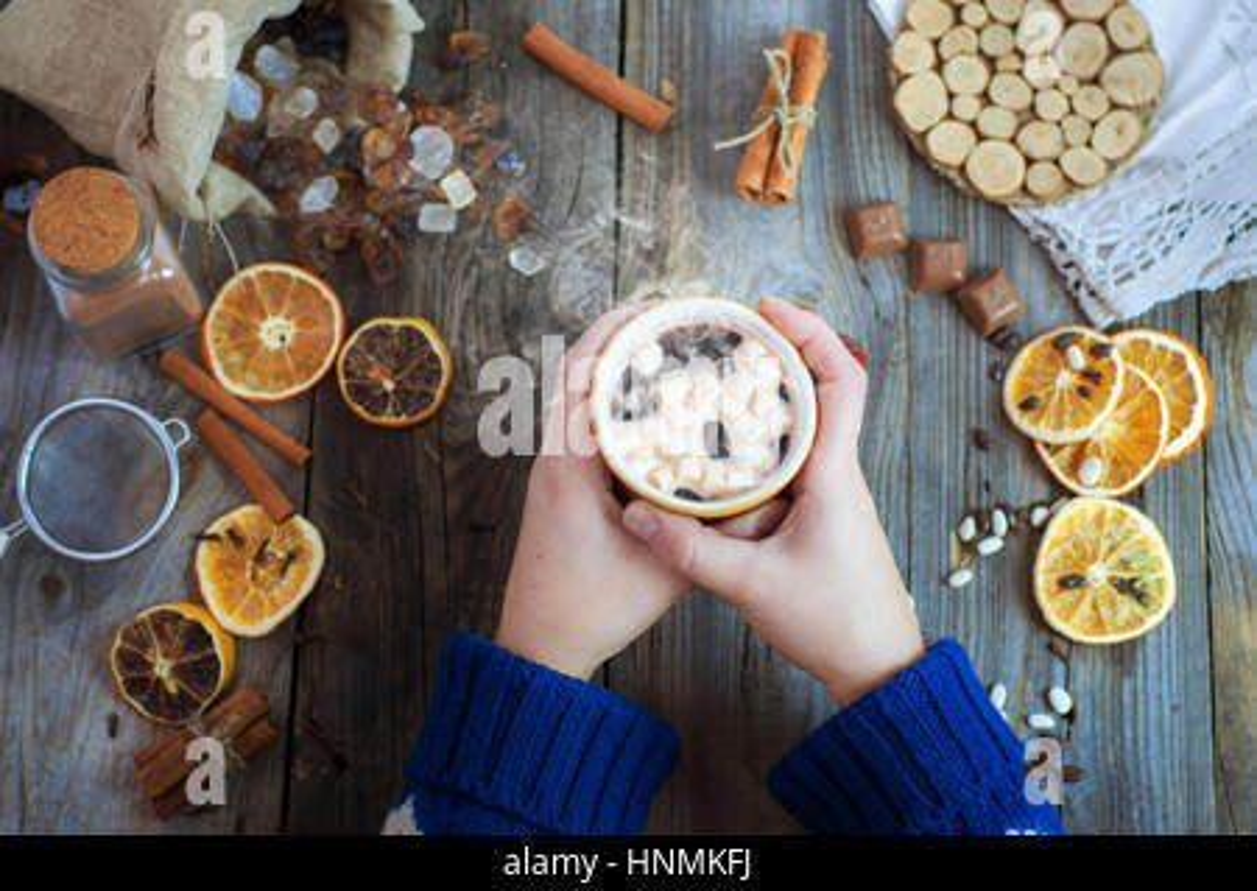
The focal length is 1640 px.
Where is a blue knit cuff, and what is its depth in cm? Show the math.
Location: (914, 761)
Edge pixels: (769, 775), (1023, 755)
Apparent size = √((1023 − 769)² + (775 − 755)²) = 255 px
True size ≈ 10.2 cm
Distance from the camera = focal length × true size / apparent size = 1640 × 10.2 / 255 = 65.6 cm
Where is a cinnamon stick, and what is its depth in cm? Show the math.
Location: (805, 99)
Edge pixels: (777, 202), (817, 32)
Apparent size = √((817 − 777)² + (202 − 32)²) = 175 px
True size ≈ 8.2 cm
Distance from the camera = focal length × true size / apparent size = 1640 × 8.2 / 175 = 76.8 cm
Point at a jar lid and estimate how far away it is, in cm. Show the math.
Location: (85, 219)
Edge pixels: (32, 227), (138, 213)
Apparent size = √((138 − 32)² + (227 − 213)²) = 107 px
True size ≈ 4.5 cm
Distance from the camera = focal length × true size / apparent size = 1640 × 4.5 / 107 = 69.0 cm
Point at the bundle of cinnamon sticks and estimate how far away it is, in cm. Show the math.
Location: (766, 143)
Edge pixels: (758, 202), (814, 32)
Apparent size = √((814 − 758)² + (202 − 32)²) = 179 px
True size ≈ 8.4 cm
Distance from the camera = focal length × true size / apparent size = 1640 × 8.4 / 179 = 77.0 cm
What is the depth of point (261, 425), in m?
0.766
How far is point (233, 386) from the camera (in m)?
0.766
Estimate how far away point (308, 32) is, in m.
0.782
